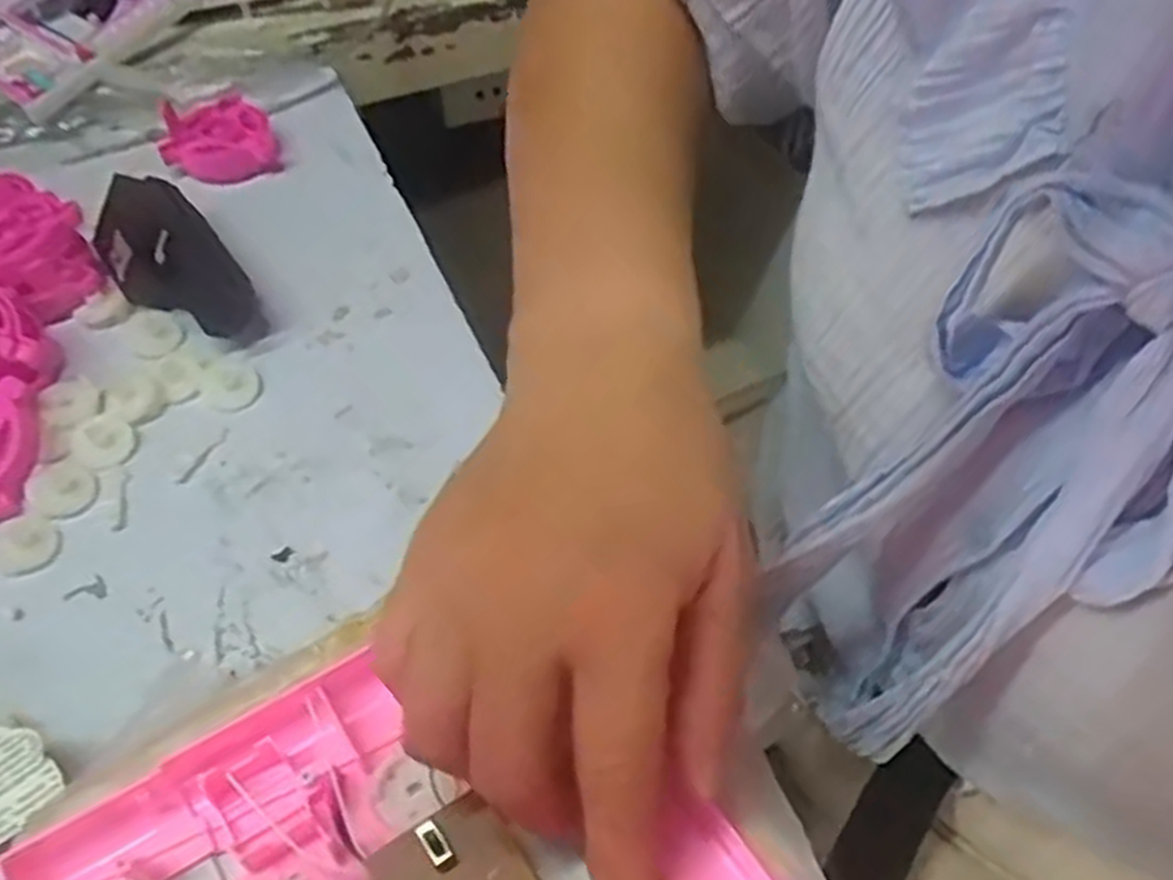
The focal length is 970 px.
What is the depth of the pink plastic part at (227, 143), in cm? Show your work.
Edges: (157, 144), (281, 145)
Real size ≈ 6.2 cm
Size in pixels = √((281 − 157)² + (145 − 144)²) = 124 px
Depth = focal length × real size ÷ size in pixels = 970 × 6.2 ÷ 124 = 48.5 cm
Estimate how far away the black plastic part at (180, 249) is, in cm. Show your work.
Edges: (113, 174), (240, 344)
Real size ≈ 9.3 cm
Size in pixels = √((240 − 113)² + (344 − 174)²) = 212 px
Depth = focal length × real size ÷ size in pixels = 970 × 9.3 ÷ 212 = 42.6 cm
